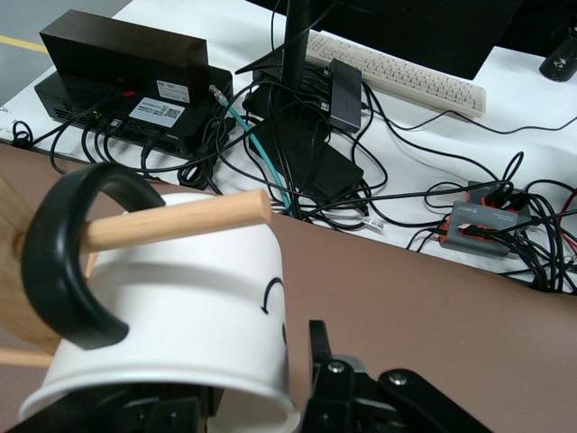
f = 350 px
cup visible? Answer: Yes
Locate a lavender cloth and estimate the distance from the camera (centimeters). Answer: I can't answer that: there isn't a lavender cloth in the photo.
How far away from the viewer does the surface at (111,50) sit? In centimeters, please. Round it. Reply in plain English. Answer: Somewhere near 51 cm.
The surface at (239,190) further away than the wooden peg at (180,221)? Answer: Yes
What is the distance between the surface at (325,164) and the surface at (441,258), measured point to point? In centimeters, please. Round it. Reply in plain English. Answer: Around 22 cm, point to point.
